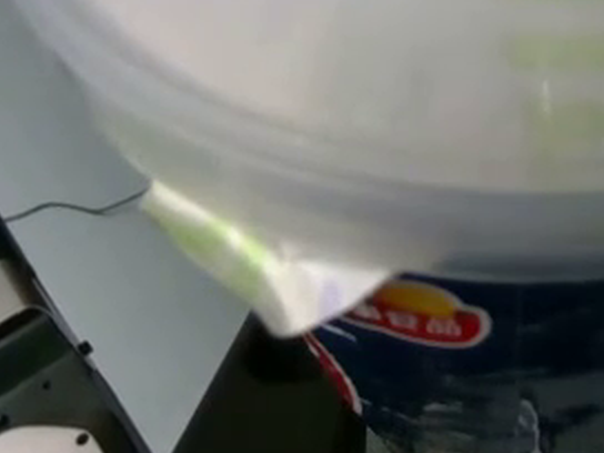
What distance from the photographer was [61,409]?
1.648 feet

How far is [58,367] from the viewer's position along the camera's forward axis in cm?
52.0

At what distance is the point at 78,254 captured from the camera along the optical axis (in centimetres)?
164.7

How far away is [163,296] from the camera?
4.984ft

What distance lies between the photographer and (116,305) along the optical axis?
1.554 m

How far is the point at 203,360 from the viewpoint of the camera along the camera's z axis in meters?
1.420

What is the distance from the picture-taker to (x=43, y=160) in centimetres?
176.7

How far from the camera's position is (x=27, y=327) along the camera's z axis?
0.528 m

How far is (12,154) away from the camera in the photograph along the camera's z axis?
1811mm
